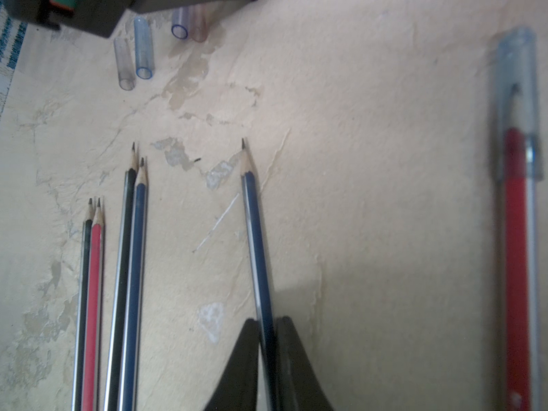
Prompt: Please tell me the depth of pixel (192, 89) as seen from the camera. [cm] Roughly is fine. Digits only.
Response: 14

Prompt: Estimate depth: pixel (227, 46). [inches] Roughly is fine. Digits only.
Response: 5

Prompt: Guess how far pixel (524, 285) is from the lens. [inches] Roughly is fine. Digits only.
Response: 3

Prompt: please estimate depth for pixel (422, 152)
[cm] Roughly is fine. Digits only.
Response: 9

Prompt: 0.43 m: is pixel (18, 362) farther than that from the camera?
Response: Nope

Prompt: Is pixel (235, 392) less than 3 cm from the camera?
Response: Nope

